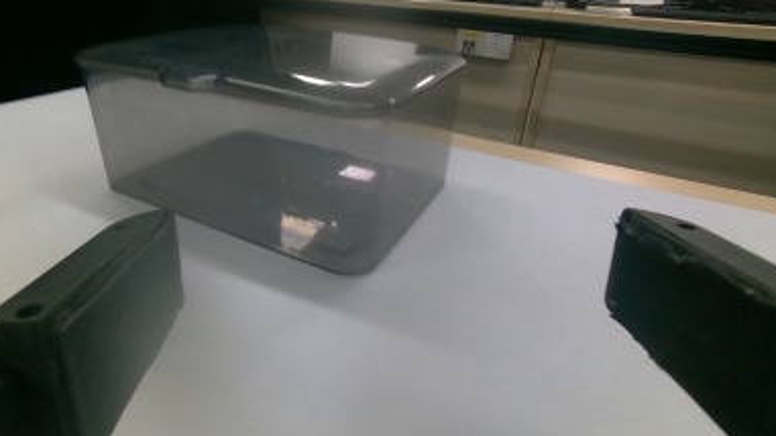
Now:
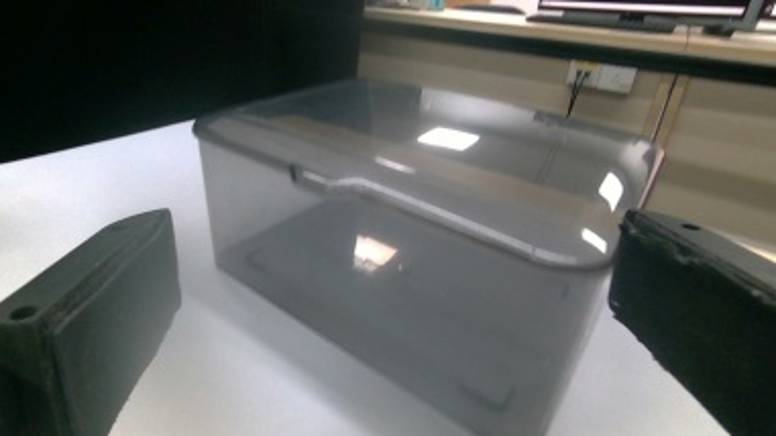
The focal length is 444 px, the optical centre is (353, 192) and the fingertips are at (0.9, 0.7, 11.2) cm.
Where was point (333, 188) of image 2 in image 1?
[195, 85]
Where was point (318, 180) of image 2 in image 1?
[183, 81]
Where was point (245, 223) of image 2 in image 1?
[137, 150]
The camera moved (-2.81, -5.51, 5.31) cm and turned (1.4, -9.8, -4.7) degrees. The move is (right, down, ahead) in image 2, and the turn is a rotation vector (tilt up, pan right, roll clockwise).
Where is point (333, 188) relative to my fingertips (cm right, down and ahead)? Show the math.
Match in image 1: (195, 85)
Lens distortion: small
Without the rotation = (195, 85) rotated by (-1.4, 9.8, 4.7) degrees = (285, 92)
Parallax in y = 92 − 188 = -96 px
Pixels from centre = 92 − 192 = -100 px
Depth = (focal length × move down − pixels from centre × move ahead) / parallax = (444 × (-5.51) − (-100) × 5.31) / (-96) = (-2446.44 − (-531)) / (-96) = -1915.44 / (-96) = 20.0 cm
Right of the camera = (x − centre x) × depth / focal length = (333 − 353) × 20.0 / 444 = -0.9 cm
Down from the camera = (y − centre y) × depth / focal length = (188 − 192) × 20.0 / 444 = -0.2 cm
Offset = (right, down, depth) − fingertips = (-0.9, -0.2, 20.0) − (0.9, 0.7, 11.2) = (-1.8, -0.9, 8.8) cm
Is that point where the fingertips would close? no
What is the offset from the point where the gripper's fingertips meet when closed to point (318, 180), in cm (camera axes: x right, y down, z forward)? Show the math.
Match in image 1: (183, 81)
Lens distortion: small
Without the rotation = (183, 81) rotated by (-1.4, 9.8, 4.7) degrees = (275, 88)
Parallax in y = 88 − 180 = -92 px
Pixels from centre = 88 − 192 = -104 px
Depth = (focal length × move down − pixels from centre × move ahead) / parallax = (444 × (-5.51) − (-104) × 5.31) / (-92) = (-2446.44 − (-552.24)) / (-92) = -1894.2 / (-92) = 20.6 cm
Right of the camera = (x − centre x) × depth / focal length = (318 − 353) × 20.6 / 444 = -1.6 cm
Down from the camera = (y − centre y) × depth / focal length = (180 − 192) × 20.6 / 444 = -0.6 cm
Offset = (right, down, depth) − fingertips = (-1.6, -0.6, 20.6) − (0.9, 0.7, 11.2) = (-2.5, -1.3, 9.4) cm
Is that point where the fingertips would close? no
